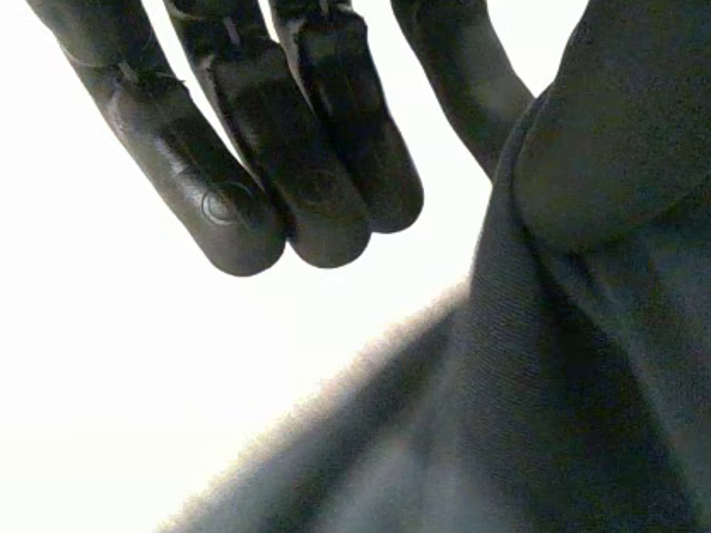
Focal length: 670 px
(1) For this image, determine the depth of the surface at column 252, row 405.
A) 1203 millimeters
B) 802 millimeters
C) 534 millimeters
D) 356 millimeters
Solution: C) 534 millimeters
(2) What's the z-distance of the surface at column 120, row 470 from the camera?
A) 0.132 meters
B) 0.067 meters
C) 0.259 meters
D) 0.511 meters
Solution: D) 0.511 meters
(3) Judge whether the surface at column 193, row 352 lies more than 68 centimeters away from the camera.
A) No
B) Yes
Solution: A) No
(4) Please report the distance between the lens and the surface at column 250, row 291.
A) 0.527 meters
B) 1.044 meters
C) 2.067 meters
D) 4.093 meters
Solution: A) 0.527 meters
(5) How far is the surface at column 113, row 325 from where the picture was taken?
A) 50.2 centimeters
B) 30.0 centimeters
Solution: A) 50.2 centimeters
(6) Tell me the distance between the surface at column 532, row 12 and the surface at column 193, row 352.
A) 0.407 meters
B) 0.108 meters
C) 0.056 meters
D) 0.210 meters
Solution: A) 0.407 meters
